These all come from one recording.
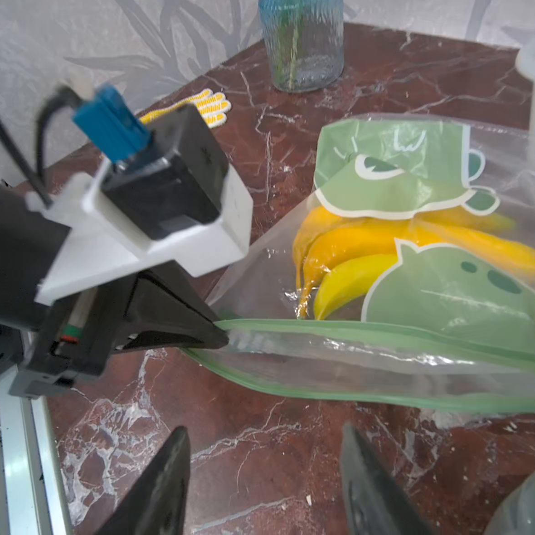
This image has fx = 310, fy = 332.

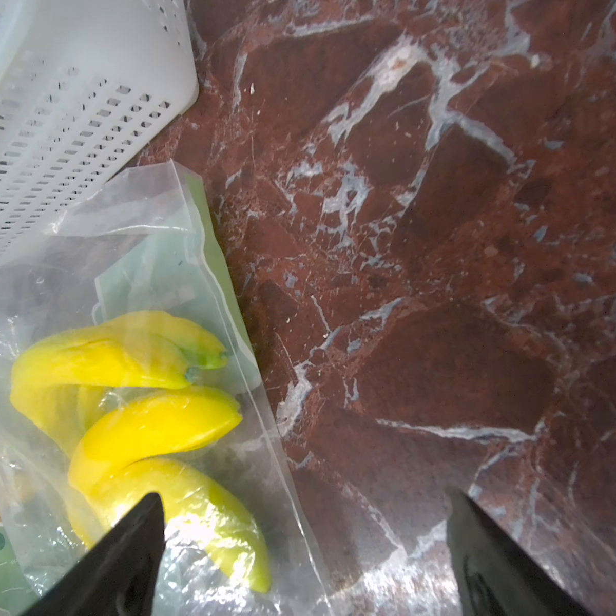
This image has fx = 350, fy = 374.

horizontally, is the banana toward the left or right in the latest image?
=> Left.
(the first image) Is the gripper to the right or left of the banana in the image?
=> Left.
